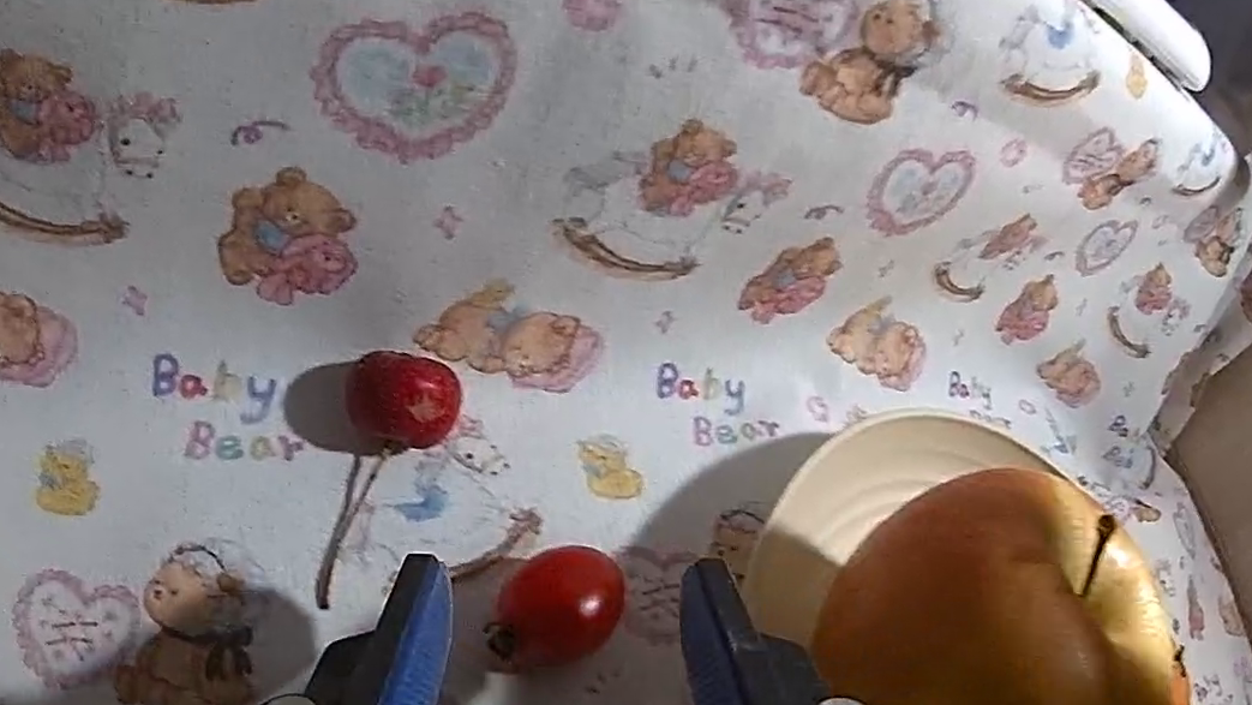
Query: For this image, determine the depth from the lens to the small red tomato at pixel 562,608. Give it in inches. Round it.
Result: 6 inches
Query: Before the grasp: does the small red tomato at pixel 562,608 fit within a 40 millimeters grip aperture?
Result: yes
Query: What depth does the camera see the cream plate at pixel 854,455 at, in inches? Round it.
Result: 7 inches
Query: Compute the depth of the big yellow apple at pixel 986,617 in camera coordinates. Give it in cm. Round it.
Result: 10 centimeters
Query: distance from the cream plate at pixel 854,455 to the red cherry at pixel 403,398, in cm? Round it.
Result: 12 centimeters
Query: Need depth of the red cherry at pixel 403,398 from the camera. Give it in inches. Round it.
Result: 6 inches
